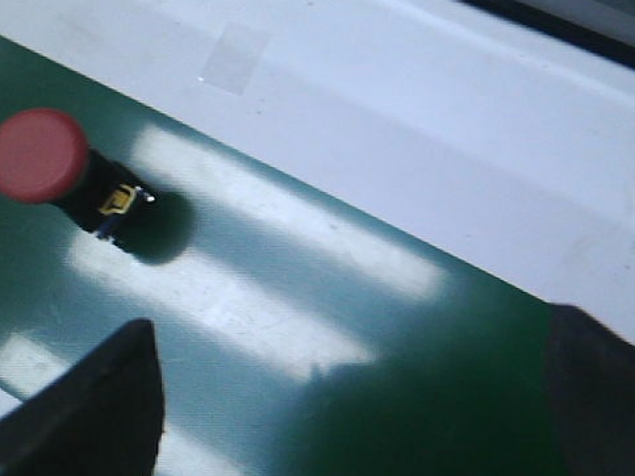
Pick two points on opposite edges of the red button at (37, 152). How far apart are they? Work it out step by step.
Real span ~ 3.2 cm
Edges: (37, 108), (37, 201)
Apparent span = 201 - 108 = 93 px
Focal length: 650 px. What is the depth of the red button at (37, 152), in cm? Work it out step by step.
Depth = focal length * real span / apparent span = 650 * 3.2 / 93 = 22.4 cm
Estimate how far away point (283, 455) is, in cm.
28.2
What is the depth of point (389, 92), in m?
0.404
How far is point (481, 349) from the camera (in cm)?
29.1
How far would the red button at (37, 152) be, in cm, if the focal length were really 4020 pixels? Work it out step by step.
Depth = focal length * real span / apparent span = 4020 * 3.2 / 93 = 138.3 cm
